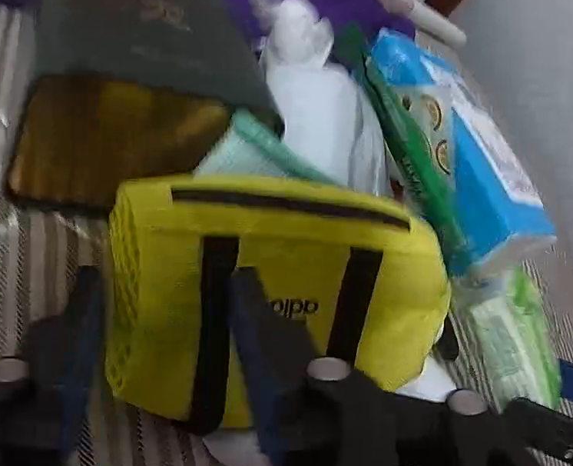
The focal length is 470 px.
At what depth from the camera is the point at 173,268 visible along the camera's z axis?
0.11 metres

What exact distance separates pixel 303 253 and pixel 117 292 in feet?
0.16

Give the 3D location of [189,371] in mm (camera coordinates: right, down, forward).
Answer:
(-24, 37, 121)

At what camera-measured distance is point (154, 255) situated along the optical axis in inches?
4.29

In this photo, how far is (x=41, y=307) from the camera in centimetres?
12.8

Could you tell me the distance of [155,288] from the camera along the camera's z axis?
11.1 cm

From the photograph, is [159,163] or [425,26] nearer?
[159,163]

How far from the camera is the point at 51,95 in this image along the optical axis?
0.346ft

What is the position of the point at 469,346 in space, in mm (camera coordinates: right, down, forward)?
(109, 67, 257)

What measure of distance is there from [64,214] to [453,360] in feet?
0.67

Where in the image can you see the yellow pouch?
(273, 295)

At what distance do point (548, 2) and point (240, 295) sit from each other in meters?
0.80

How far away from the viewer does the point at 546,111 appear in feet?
2.20

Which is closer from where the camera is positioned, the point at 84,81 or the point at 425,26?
the point at 84,81

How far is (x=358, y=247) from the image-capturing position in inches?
5.10

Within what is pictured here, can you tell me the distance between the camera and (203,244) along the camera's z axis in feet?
0.37

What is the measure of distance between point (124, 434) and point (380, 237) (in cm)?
9.3

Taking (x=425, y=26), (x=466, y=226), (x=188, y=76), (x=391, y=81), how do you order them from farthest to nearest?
1. (x=425, y=26)
2. (x=391, y=81)
3. (x=466, y=226)
4. (x=188, y=76)
